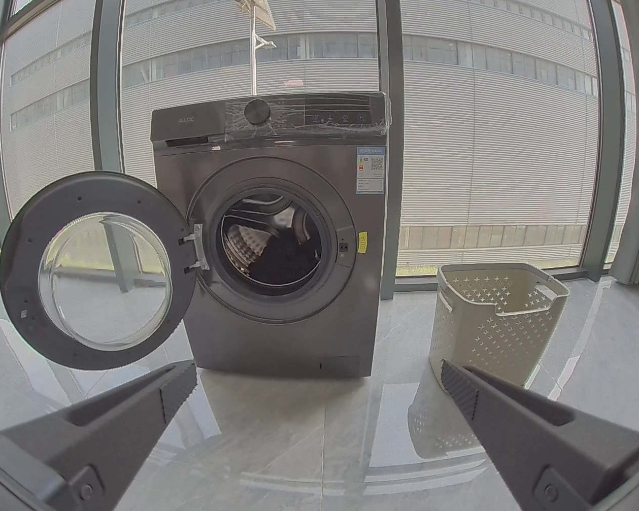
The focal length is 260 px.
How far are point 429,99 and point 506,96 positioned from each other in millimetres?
426

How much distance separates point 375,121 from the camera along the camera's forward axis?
20.74 inches

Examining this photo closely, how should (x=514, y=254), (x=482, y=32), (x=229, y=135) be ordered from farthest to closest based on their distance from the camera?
(x=514, y=254), (x=482, y=32), (x=229, y=135)

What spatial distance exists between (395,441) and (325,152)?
2.436 ft

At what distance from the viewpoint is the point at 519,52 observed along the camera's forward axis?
88.0 centimetres

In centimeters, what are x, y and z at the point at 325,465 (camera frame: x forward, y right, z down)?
(55.3, 1.6, 51.4)

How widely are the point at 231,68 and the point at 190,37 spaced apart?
0.301 meters

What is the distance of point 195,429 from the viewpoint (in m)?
0.623

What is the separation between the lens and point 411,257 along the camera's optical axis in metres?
1.318

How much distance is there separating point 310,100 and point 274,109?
83mm

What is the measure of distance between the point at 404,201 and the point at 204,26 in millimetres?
1318

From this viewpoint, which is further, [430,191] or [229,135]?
[430,191]

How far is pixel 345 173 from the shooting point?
0.579m

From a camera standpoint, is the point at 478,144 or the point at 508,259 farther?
the point at 508,259

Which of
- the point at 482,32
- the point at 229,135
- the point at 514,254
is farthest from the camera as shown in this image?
the point at 514,254

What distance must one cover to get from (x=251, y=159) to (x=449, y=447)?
874 mm

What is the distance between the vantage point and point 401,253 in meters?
1.308

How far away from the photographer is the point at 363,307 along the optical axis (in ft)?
2.318

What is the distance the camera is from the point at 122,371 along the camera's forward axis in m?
0.778

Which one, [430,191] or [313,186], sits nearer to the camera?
[313,186]

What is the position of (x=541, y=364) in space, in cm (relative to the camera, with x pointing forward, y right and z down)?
(76.1, 80.7, 41.5)

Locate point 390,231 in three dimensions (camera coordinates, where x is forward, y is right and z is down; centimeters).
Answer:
(114.8, 31.3, -10.6)

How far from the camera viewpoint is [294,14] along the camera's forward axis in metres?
0.929
